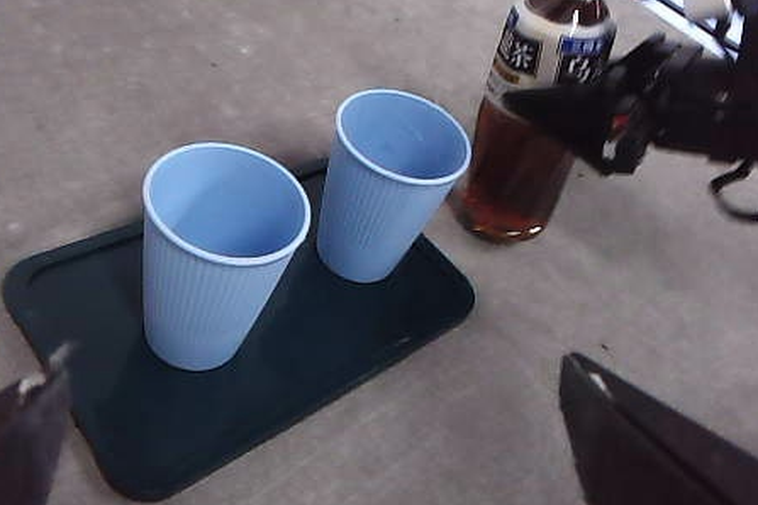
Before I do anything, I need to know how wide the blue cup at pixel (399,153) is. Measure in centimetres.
7.2 cm
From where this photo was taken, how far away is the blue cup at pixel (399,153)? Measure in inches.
19.6 in
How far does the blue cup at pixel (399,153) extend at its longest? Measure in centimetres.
12.2 cm
